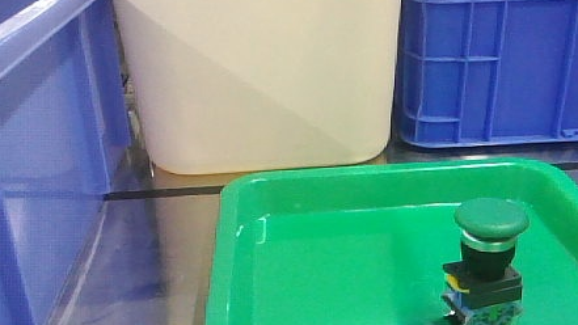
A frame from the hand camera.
the green button at column 486, row 218 aperture needed - 3.6 centimetres.
